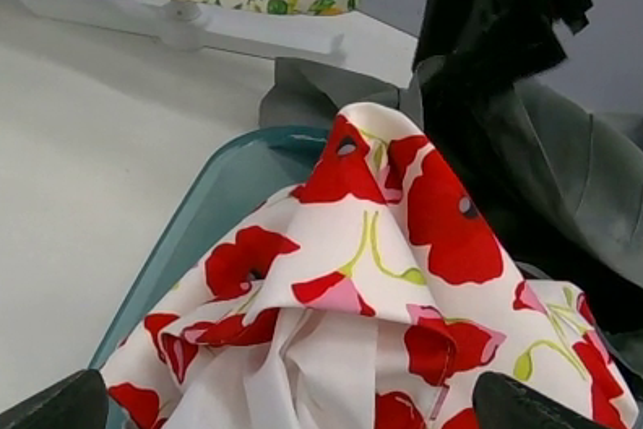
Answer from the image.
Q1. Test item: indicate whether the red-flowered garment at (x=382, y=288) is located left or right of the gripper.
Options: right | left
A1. right

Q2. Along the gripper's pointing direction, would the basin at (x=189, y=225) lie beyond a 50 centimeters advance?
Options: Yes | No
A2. No

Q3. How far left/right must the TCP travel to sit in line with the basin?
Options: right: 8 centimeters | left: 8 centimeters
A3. left: 8 centimeters

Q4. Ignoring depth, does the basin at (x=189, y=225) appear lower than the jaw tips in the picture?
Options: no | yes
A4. no

